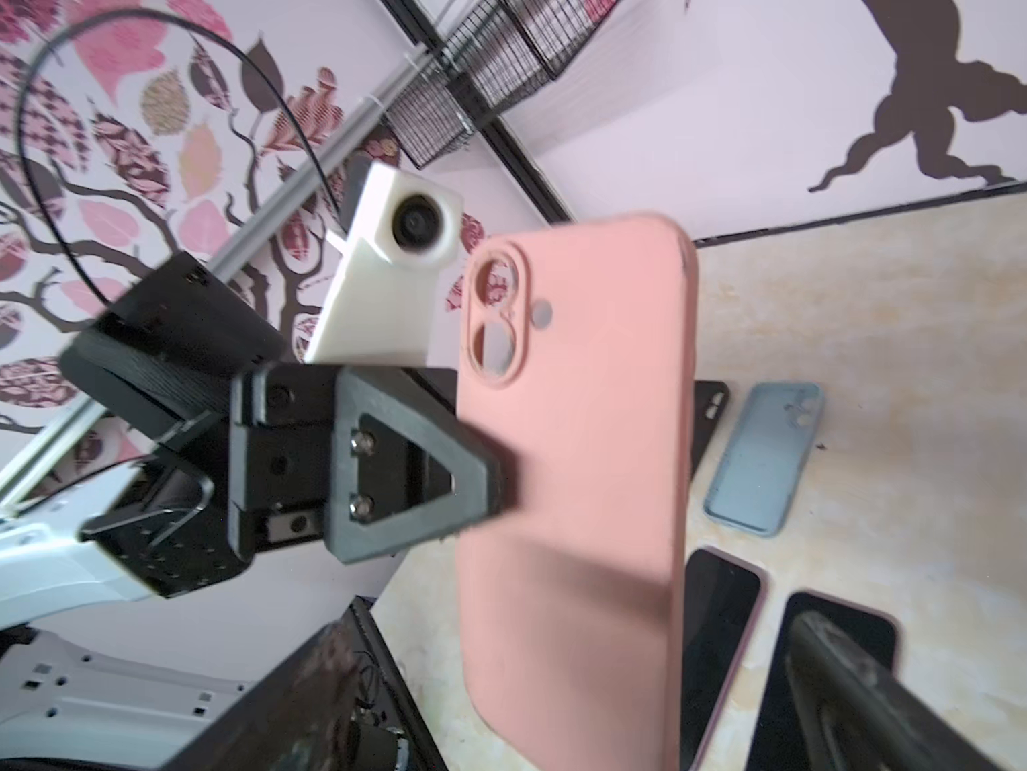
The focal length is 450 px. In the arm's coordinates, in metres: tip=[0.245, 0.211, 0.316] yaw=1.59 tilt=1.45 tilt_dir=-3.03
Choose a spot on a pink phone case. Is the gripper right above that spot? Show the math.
Pink phone case: at (573, 566)
Spot straight below the gripper: (646, 698)
Gap right in the picture ≈ -0.006 m
Gap up in the picture ≈ 0.025 m
Picture right, in the arm's axes = (cos(yaw), sin(yaw)) = (cos(1.59), sin(1.59)) = (-0.019, 1.000)
Picture up, in the arm's axes = (-sin(yaw), cos(yaw)) = (-1.000, -0.019)
Move = gap right · picture right + gap up · picture up = -0.006 · (-0.019, 1.000) + 0.025 · (-1.000, -0.019) = (-0.025, -0.006) m
New position = tip + move = (0.245, 0.211) + (-0.025, -0.006) = (0.220, 0.205) m
Distance to move = √((-0.025)² + (-0.006)²) = 0.026 m
Lined up (within 0.02 m)? 0.026 ≥ 0.02, so no
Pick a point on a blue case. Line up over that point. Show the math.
Blue case: at (761, 466)
Spot straight below the gripper: (646, 698)
Gap right in the picture ≈ 0.021 m
Gap up in the picture ≈ 0.257 m
Picture right, in the arm's axes = (cos(yaw), sin(yaw)) = (cos(1.59), sin(1.59)) = (-0.019, 1.000)
Picture up, in the arm's axes = (-sin(yaw), cos(yaw)) = (-1.000, -0.019)
Move = gap right · picture right + gap up · picture up = 0.021 · (-0.019, 1.000) + 0.257 · (-1.000, -0.019) = (-0.257, 0.016) m
New position = tip + move = (0.245, 0.211) + (-0.257, 0.016) = (-0.012, 0.227) m
Distance to move = √((-0.257)² + 0.016²) = 0.257 m
Already lined up (within 0.02 m)? 0.257 ≥ 0.02, so no
